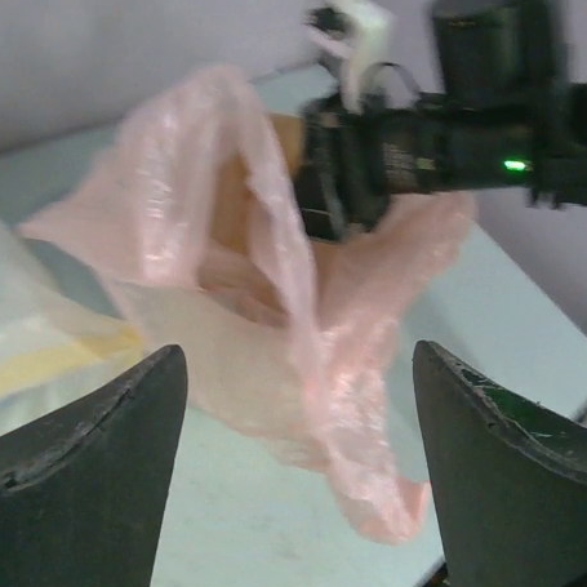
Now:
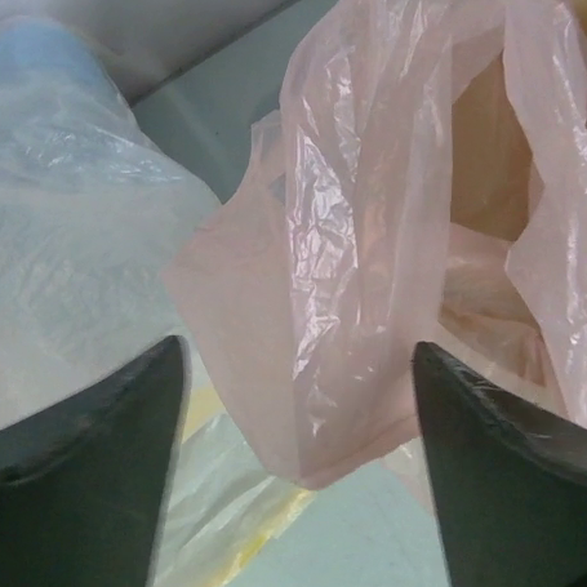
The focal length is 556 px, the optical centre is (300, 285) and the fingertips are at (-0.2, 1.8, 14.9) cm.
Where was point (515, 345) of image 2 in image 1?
[235, 300]
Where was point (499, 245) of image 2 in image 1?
[230, 250]
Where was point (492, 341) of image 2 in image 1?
[227, 300]
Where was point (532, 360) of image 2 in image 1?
[245, 308]
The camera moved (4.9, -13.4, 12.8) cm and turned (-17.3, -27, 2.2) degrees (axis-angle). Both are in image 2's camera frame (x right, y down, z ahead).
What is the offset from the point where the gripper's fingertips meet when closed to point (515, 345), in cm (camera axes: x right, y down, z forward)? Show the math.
Match in image 1: (235, 300)
Lens distortion: small
Without the rotation = (235, 300) rotated by (17.3, 27, -2.2) degrees = (508, 118)
Disparity in y = 118 - 345 = -227 px
Pixels from centre = 118 - 285 = -167 px
Depth = (focal length × move down - pixels from centre × move ahead) / disparity = (556 × (-13.4) - (-167) × 12.8) / (-227) = (-7450.4 - (-2137.6)) / (-227) = -5312.8 / (-227) = 23.4 cm
Right of the camera = (x - centre x) × depth / focal length = (515 - 300) × 23.4 / 556 = 9.0 cm
Down from the camera = (y - centre y) × depth / focal length = (345 - 285) × 23.4 / 556 = 2.5 cm
From the fingertips = (right, down, depth) - fingertips = (9.0, 2.5, 23.4) - (-0.2, 1.8, 14.9) = (9.2, 0.7, 8.5) cm
Between the fingers? no
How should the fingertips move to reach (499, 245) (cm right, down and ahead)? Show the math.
Match in image 1: (230, 250)
Lens distortion: small
Without the rotation = (230, 250) rotated by (17.3, 27, -2.2) degrees = (502, 60)
Disparity in y = 60 - 245 = -185 px
Pixels from centre = 60 - 285 = -225 px
Depth = (focal length × move down - pixels from centre × move ahead) / disparity = (556 × (-13.4) - (-225) × 12.8) / (-185) = (-7450.4 - (-2880)) / (-185) = -4570.4 / (-185) = 24.7 cm
Right of the camera = (x - centre x) × depth / focal length = (499 - 300) × 24.7 / 556 = 8.8 cm
Down from the camera = (y - centre y) × depth / focal length = (245 - 285) × 24.7 / 556 = -1.8 cm
From the fingertips = (right, down, depth) - fingertips = (8.8, -1.8, 24.7) - (-0.2, 1.8, 14.9) = (9.0, -3.6, 9.8) cm
Between the fingers? no
